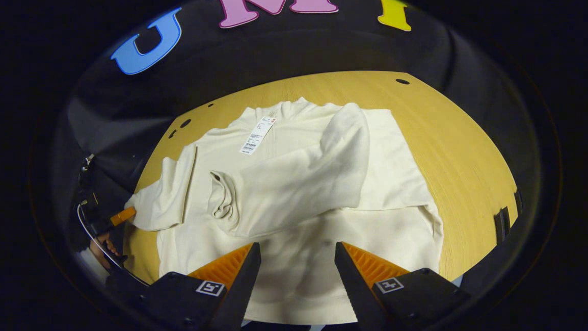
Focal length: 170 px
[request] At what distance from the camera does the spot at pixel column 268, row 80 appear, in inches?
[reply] 22.9 inches.
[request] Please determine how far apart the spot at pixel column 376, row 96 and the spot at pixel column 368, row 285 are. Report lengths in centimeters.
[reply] 49.0 centimeters.
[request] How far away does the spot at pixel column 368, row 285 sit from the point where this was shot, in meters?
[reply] 0.064 meters.
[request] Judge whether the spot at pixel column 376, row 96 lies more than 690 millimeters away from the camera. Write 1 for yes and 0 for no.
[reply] 0
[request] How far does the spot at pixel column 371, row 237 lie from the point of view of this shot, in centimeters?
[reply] 17.1 centimeters.
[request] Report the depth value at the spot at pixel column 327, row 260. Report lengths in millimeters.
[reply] 159 millimeters.
